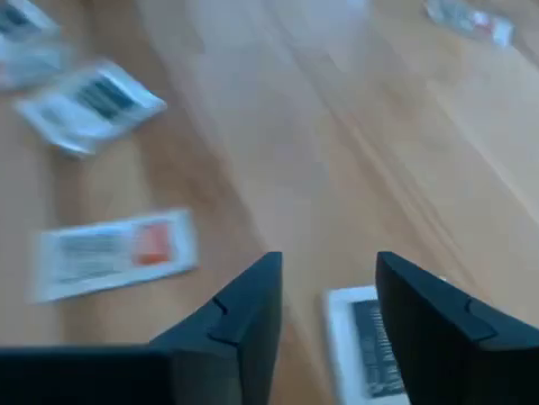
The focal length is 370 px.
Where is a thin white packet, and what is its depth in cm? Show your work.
Pixel: (94, 106)
Opposite edges: (42, 133), (141, 85)
Size in pixels = √((141 − 42)² + (133 − 85)²) = 110 px
Real size ≈ 5.8 cm
Distance = focal length × real size ÷ size in pixels = 370 × 5.8 ÷ 110 = 19.5 cm
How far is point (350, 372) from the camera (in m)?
0.144
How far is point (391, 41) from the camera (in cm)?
25.7
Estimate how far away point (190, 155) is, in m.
0.190
